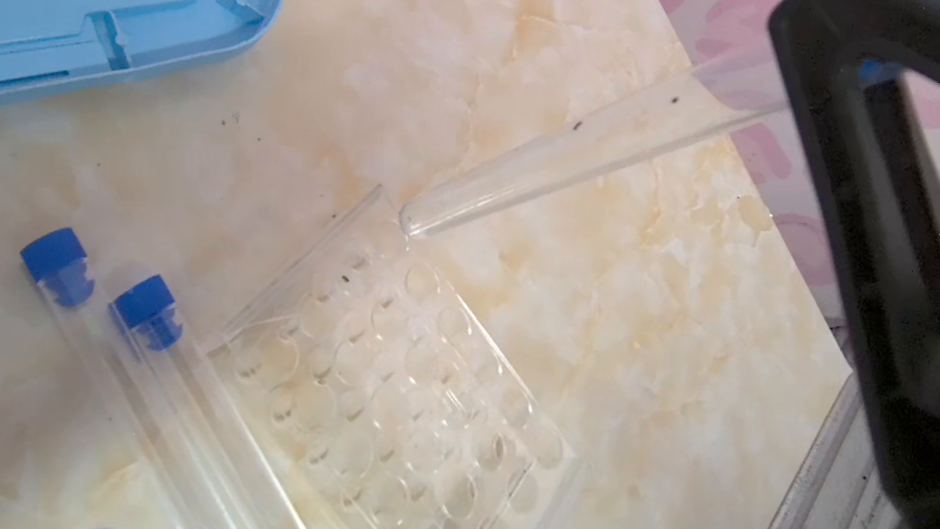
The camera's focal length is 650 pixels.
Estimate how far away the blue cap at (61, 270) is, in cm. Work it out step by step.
Physical size ~ 2.2 cm
Edges: (42, 237), (81, 303)
Apparent size = sqrt((81 - 42)**2 + (303 - 237)**2) = 77 px
Distance from the camera = focal length * physical size / apparent size = 650 * 2.2 / 77 = 18.6 cm
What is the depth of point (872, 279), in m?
0.104
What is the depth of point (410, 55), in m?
0.303
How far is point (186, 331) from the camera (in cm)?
21.8
